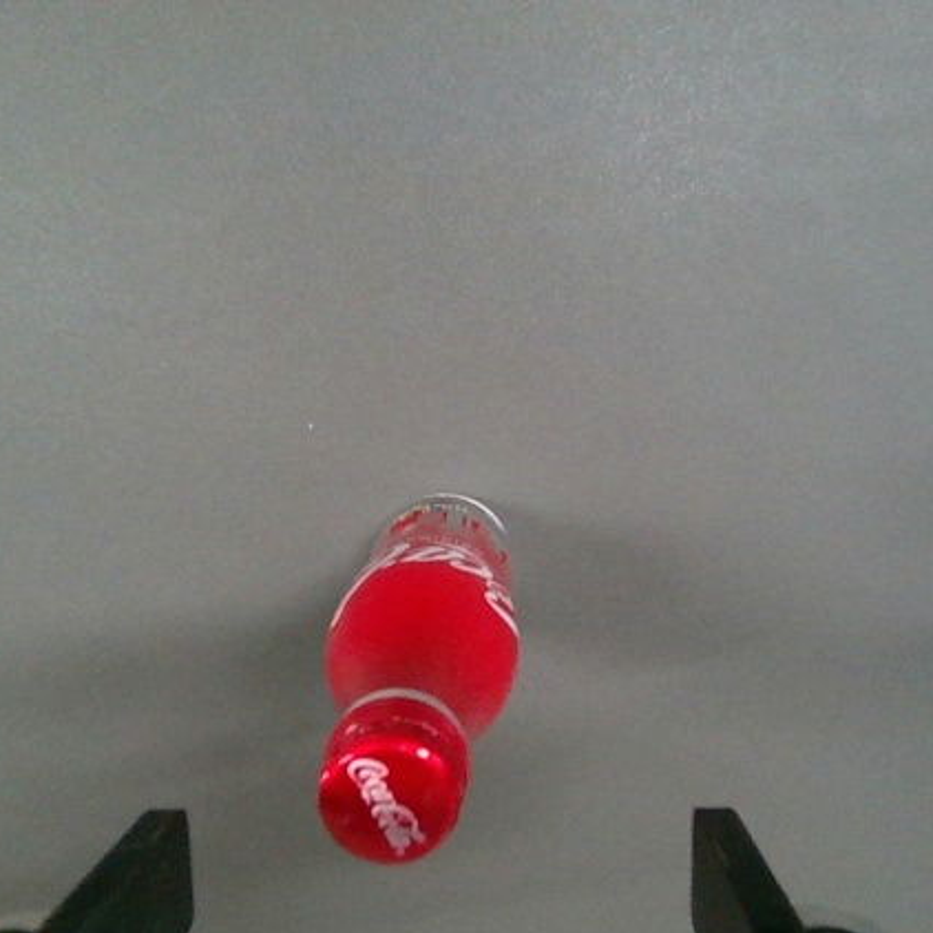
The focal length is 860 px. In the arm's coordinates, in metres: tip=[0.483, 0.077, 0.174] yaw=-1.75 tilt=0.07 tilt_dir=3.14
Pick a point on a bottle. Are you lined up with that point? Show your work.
Bottle: at (423, 648)
Where the gripper would land: (431, 824)
Offset right in the picture ≈ -0.004 m
Offset up in the picture ≈ 0.020 m
Picture right, in the arm's axes = (cos(yaw), sin(yaw)) = (cos(-1.75), sin(-1.75)) = (-0.178, -0.984)
Picture up, in the arm's axes = (-sin(yaw), cos(yaw)) = (0.984, -0.178)
Move = offset right × picture right + offset up × picture up = -0.004 × (-0.178, -0.984) + 0.020 × (0.984, -0.178) = (0.020, 0.000) m
New position = tip + move = (0.483, 0.077) + (0.020, 0.000) = (0.503, 0.077) m
Distance to move = √(0.020² + 0.000²) = 0.02000 m
Lined up (within 0.02 m)? 0.02000 ≥ 0.02, so no
